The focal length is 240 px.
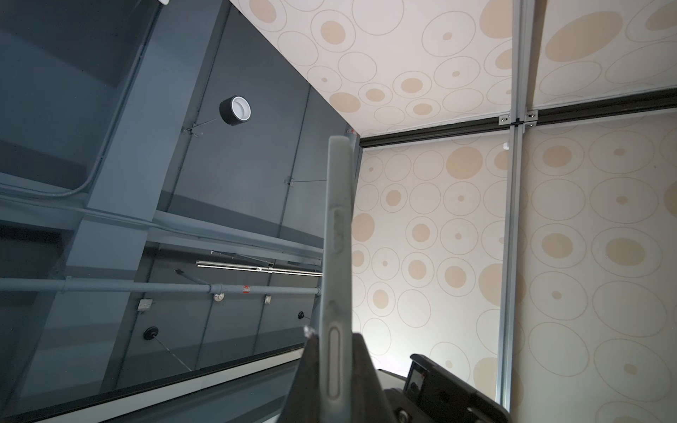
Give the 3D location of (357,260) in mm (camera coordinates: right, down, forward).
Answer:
(73, 169, 891)

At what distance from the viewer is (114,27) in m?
1.600

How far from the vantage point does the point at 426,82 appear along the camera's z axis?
0.642 meters

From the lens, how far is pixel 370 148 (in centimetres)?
97.2

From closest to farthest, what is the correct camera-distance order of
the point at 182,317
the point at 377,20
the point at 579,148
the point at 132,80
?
the point at 377,20 → the point at 579,148 → the point at 132,80 → the point at 182,317

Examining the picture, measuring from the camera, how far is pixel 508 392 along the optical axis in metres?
0.566

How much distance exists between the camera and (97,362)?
140.1 centimetres

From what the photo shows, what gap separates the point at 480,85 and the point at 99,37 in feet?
7.512

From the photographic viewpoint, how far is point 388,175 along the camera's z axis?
0.903 m

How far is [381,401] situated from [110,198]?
1925mm

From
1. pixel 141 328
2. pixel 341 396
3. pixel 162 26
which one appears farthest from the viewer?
pixel 141 328

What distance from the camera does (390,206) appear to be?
0.866 m

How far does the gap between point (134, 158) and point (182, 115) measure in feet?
1.370

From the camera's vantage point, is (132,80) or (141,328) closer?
(132,80)

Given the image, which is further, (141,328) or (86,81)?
(141,328)

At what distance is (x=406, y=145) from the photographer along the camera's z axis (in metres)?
0.887

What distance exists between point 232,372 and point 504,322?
1867mm

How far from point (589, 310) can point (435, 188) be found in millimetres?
451

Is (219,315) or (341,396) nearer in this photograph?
(341,396)

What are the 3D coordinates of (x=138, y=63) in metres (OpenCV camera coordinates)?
(-1.271, -0.877, 1.498)

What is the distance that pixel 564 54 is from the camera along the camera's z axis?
49.8cm

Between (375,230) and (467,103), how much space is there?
0.471 metres

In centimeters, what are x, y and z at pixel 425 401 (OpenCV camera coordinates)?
(6.2, 12.6, 16.9)
